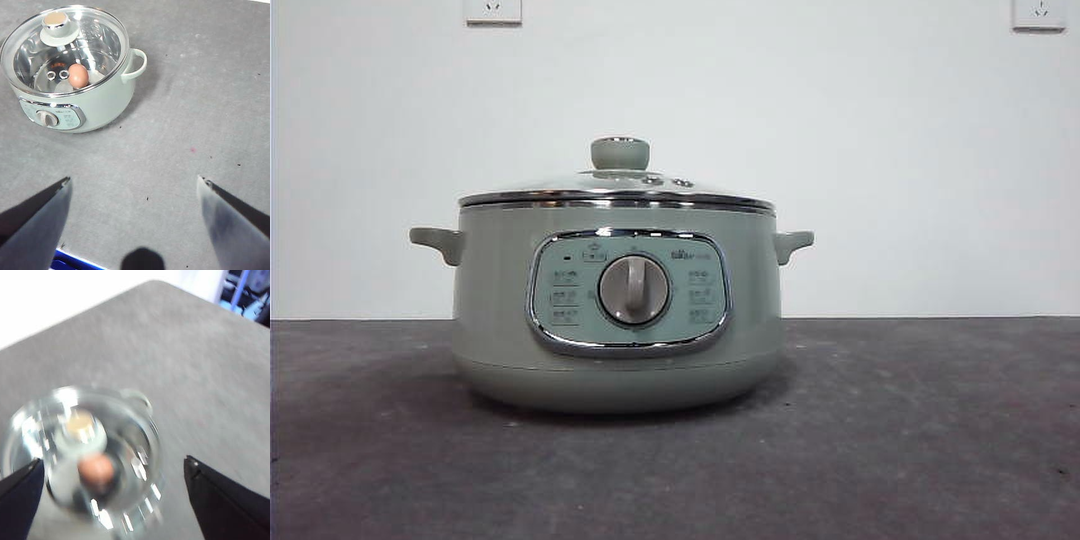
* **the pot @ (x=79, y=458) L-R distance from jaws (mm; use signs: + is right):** -45
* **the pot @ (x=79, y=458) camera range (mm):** 369
